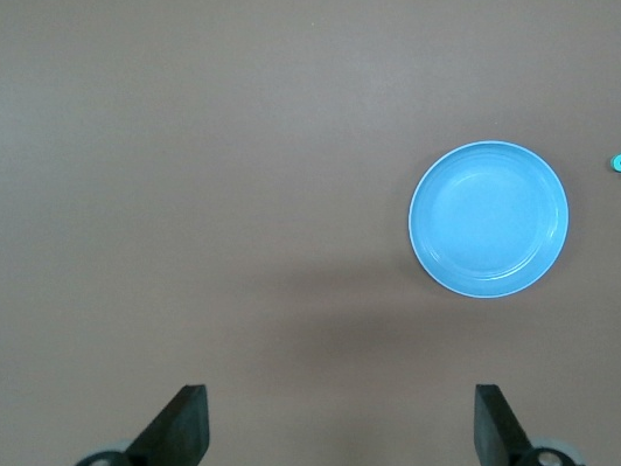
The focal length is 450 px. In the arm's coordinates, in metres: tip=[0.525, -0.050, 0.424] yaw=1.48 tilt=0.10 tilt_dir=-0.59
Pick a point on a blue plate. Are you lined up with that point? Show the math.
Blue plate: pixel (488, 209)
Where the gripper would land: (378, 214)
Offset right in the image ≈ 0.140 m
Offset up in the image ≈ 0.006 m
Image right, in the arm's axes = (cos(yaw), sin(yaw)) = (cos(1.48), sin(1.48)) = (0.091, 0.996)
Image up, in the arm's axes = (-sin(yaw), cos(yaw)) = (-0.996, 0.091)
Move = offset right * image right + offset up * image up = 0.140 * (0.091, 0.996) + 0.006 * (-0.996, 0.091) = (0.007, 0.140) m
New position = tip + move = (0.525, -0.050) + (0.007, 0.140) = (0.532, 0.090) m
Length of the move = sqrt(0.007^2 + 0.140^2) = 0.140 m
Lined up (within 0.02 m)? 0.140 >= 0.02, so no
